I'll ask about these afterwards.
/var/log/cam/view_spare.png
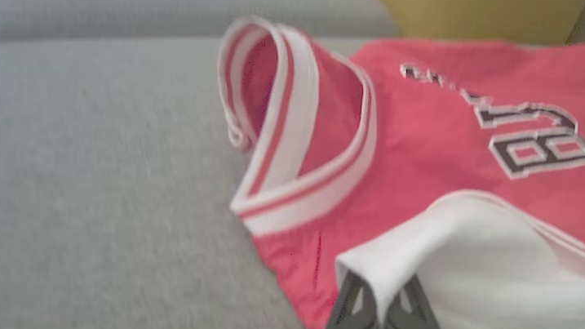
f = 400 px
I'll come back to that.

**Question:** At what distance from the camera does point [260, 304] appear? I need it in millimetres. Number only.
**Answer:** 153

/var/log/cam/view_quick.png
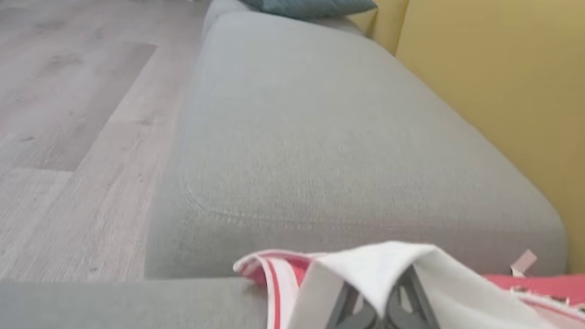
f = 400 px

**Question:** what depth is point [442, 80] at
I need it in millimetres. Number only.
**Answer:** 1057

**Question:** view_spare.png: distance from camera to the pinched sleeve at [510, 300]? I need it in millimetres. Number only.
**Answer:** 109

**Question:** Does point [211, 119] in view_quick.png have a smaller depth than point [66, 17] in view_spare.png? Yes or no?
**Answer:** No

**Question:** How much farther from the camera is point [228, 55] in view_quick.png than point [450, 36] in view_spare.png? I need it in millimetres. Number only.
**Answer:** 259

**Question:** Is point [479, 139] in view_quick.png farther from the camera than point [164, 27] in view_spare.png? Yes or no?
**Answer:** Yes

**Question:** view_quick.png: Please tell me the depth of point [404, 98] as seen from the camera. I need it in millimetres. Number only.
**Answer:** 796

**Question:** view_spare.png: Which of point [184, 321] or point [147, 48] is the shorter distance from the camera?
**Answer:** point [184, 321]

